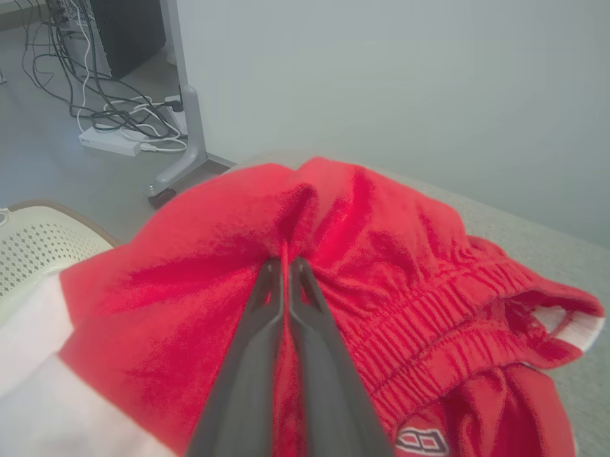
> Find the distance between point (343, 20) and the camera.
438 millimeters
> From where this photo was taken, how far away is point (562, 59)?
378 millimeters
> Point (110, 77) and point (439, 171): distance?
1017 millimeters
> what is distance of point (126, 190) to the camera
780 millimeters
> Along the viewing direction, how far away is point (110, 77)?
945 millimeters
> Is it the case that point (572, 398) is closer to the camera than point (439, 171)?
Yes
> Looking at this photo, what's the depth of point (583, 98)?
394 millimeters
